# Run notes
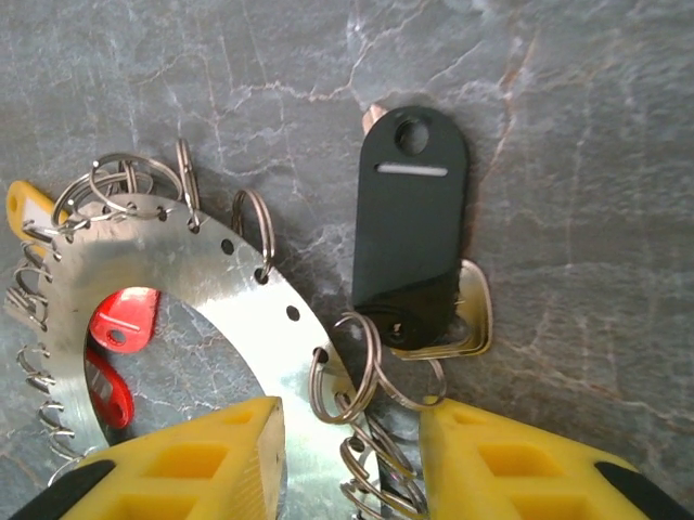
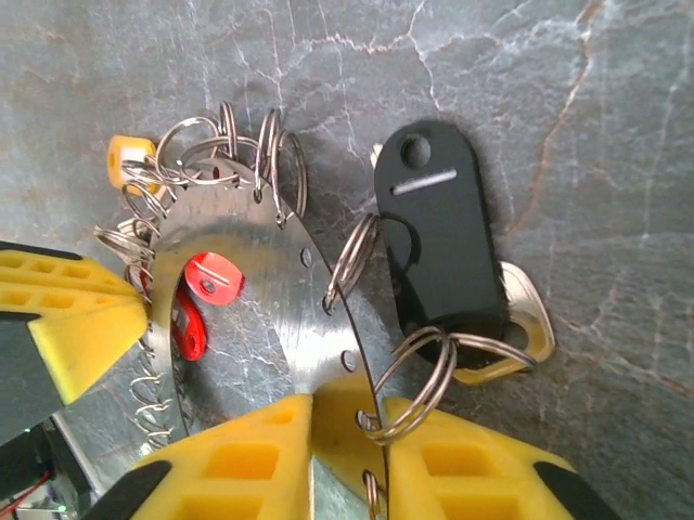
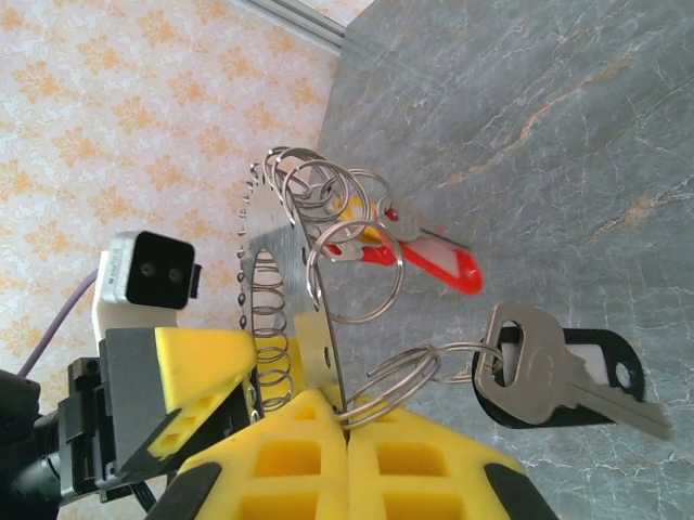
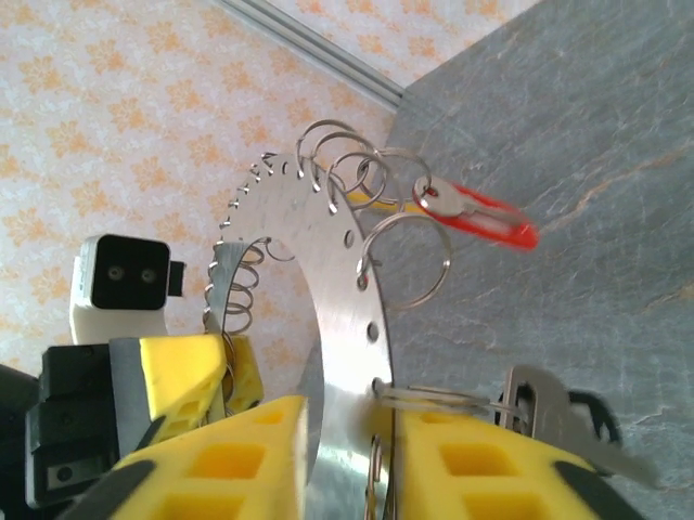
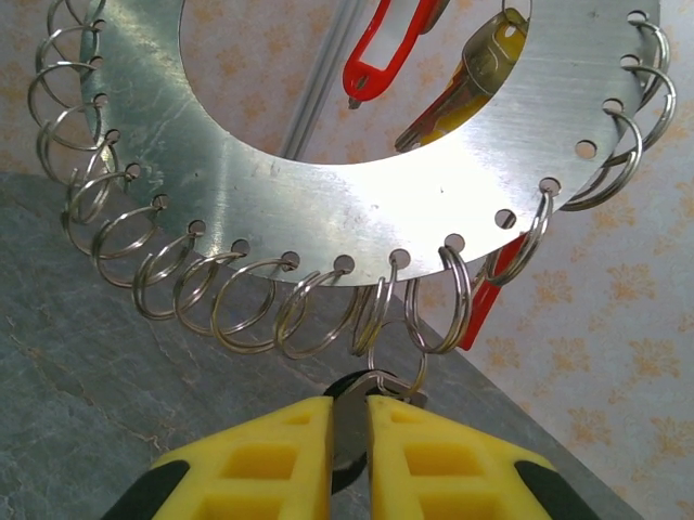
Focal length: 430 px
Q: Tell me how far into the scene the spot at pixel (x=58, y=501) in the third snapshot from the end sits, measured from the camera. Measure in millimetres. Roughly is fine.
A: 233
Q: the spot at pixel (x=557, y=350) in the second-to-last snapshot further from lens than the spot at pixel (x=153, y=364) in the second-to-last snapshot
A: Yes.
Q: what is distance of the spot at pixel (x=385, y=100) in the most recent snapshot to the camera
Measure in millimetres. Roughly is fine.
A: 770
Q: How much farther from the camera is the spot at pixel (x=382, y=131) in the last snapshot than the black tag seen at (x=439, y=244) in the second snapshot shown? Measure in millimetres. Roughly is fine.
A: 693
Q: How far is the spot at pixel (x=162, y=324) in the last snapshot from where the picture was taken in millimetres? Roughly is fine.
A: 434
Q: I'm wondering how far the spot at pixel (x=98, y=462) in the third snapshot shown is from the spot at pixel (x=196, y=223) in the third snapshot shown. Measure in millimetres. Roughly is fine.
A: 561
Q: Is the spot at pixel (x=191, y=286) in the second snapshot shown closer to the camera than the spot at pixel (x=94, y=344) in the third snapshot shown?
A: Yes.
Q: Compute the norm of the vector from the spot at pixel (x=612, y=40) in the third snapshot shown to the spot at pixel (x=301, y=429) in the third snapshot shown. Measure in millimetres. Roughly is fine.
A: 313
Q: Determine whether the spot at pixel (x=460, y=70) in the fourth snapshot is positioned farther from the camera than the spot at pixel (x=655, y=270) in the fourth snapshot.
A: Yes.
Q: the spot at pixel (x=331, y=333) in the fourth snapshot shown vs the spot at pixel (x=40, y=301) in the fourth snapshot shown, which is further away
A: spot at pixel (x=40, y=301) in the fourth snapshot shown
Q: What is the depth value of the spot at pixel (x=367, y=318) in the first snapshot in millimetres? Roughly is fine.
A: 91
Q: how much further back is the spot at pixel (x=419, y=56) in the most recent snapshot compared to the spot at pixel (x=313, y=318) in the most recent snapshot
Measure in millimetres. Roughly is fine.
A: 161
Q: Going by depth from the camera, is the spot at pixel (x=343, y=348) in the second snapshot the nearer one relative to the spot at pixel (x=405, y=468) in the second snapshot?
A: No.
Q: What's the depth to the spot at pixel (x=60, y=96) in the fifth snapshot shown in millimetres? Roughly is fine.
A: 591
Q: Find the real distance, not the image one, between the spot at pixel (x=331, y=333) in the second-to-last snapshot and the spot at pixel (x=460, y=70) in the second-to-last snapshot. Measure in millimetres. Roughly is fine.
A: 621
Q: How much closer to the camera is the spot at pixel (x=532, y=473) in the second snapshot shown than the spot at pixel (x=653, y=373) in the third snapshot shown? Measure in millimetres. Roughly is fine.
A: 147
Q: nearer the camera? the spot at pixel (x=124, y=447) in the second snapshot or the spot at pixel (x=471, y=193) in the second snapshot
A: spot at pixel (x=471, y=193) in the second snapshot
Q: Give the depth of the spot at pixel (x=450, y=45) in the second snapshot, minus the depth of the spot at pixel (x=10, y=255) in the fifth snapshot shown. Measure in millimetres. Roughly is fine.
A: -347
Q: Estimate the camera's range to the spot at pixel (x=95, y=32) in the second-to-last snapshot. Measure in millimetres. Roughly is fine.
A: 644
